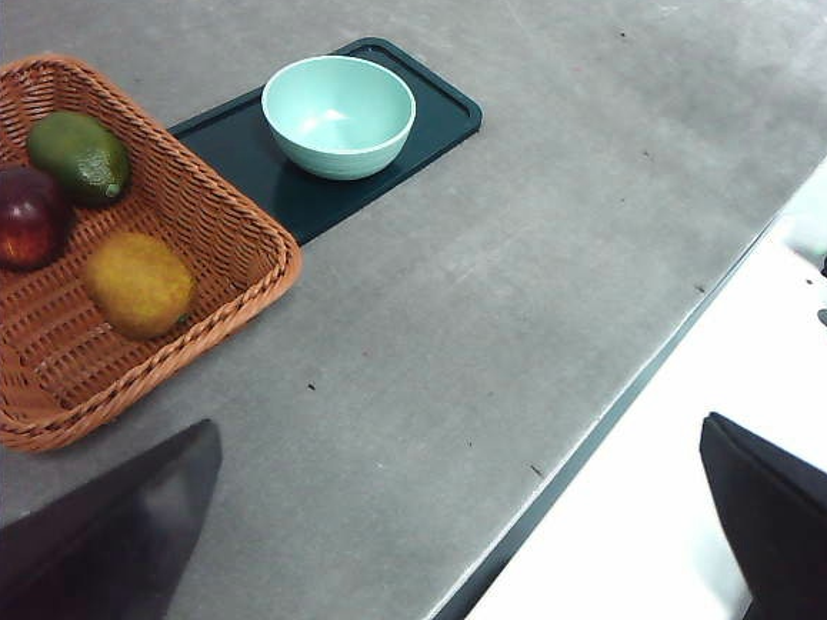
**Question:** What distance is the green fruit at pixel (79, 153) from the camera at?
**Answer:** 44.7cm

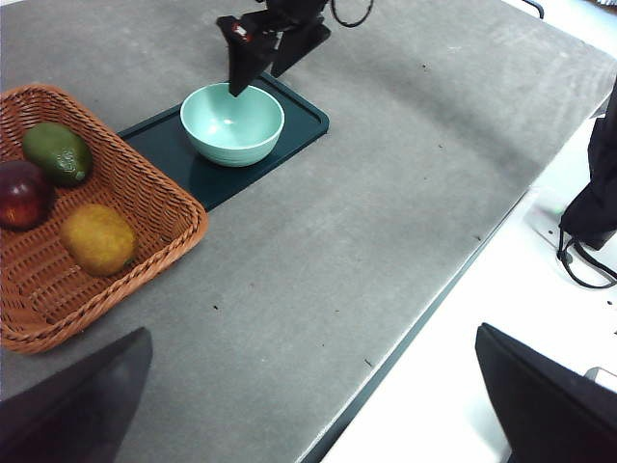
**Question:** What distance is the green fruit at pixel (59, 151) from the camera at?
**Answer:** 44.6cm

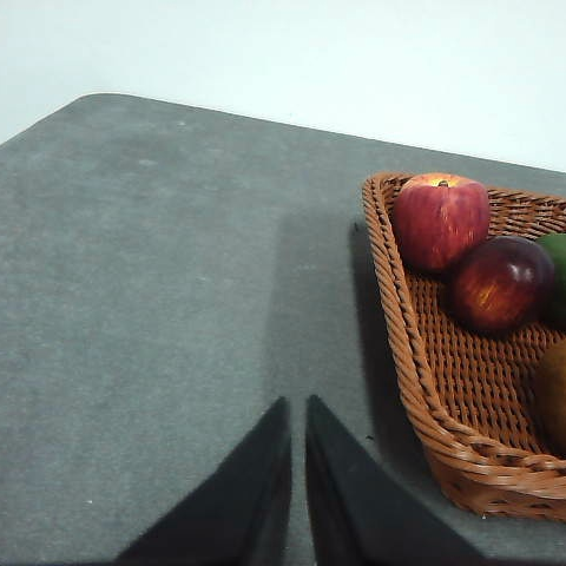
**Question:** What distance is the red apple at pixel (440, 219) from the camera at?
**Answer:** 36.6cm

